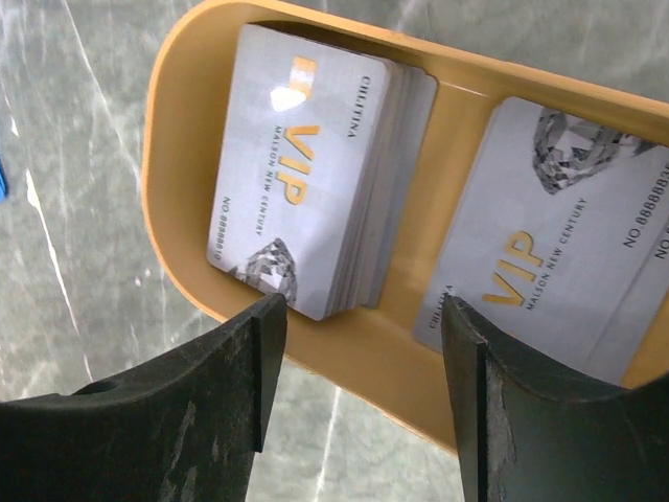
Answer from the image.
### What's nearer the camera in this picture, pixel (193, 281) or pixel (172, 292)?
pixel (193, 281)

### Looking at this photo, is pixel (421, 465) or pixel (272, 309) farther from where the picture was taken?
pixel (421, 465)

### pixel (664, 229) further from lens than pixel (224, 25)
no

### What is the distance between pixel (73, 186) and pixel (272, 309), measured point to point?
around 17.8 centimeters

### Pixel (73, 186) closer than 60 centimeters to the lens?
yes

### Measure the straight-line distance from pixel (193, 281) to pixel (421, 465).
around 11.7 centimeters

